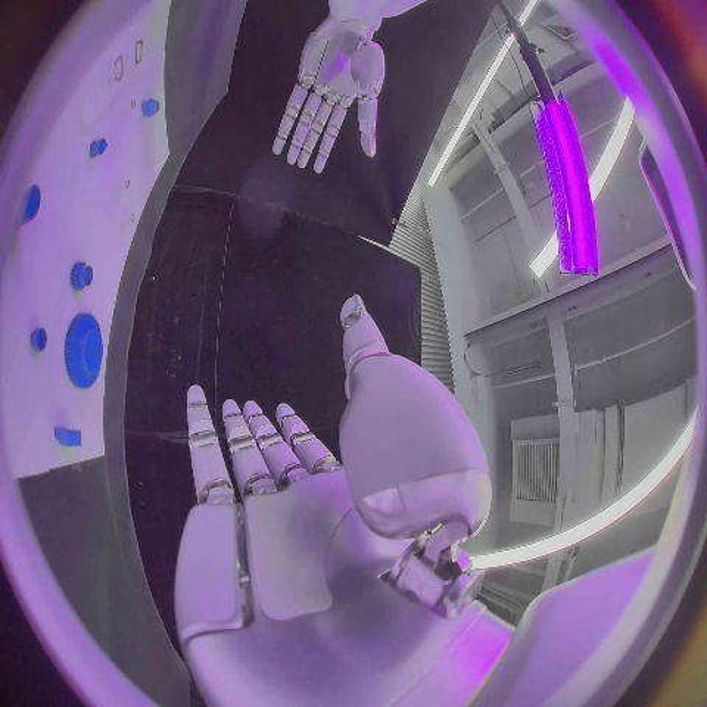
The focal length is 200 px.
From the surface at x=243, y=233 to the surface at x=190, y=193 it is 26.3 centimetres.
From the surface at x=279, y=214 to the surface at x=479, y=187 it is 271.3 centimetres.
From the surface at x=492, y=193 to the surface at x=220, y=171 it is 292.2 centimetres.
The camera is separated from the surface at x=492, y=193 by 184.6 centimetres.
